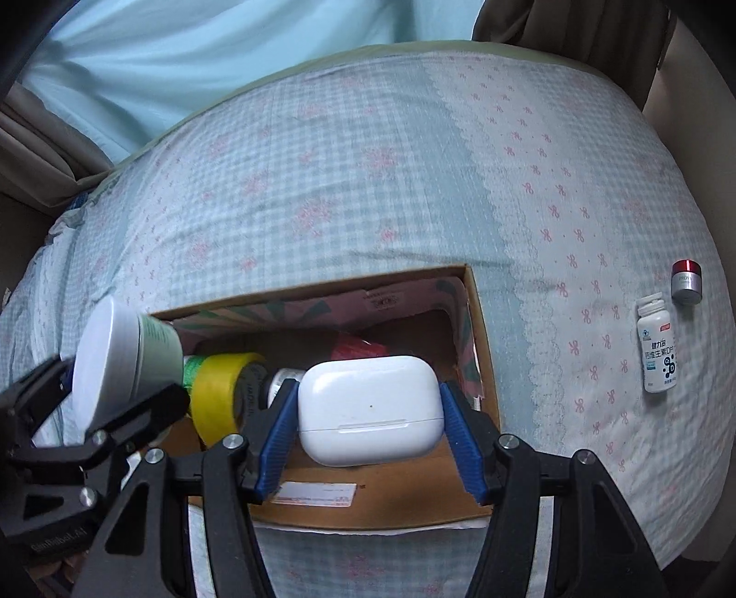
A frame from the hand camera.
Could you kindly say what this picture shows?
It shows a black gripper with blue pads and a white case between its jaws, above an open cardboard box on a patterned bed.
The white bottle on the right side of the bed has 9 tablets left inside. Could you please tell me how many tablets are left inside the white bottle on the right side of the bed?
There are 9 tablets left inside the white bottle.
i need the depth for the box at (x=481, y=331)
Answer in cm. Use a full sentence.
The distance from the camera to the box at (x=481, y=331) is 15.3 cm.
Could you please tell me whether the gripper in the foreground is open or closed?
The gripper's jaws are partly open, with a white case between them.
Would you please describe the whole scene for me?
An open cardboard box holding a yellow roll and other items sits on a bed with a blue and white patterned cover. Black gripper jaws with blue pads have a rounded white case between them, and another black gripper on the left is by a white-lidded container. A white bottle and a small silver jar with a red lid are on the right side of the bed.
What's the range from the camera to the blue checked cover at (x=368, y=175) in cm? Use a full sentence.
The blue checked cover at (x=368, y=175) has a depth from the camera of 28.8 cm.
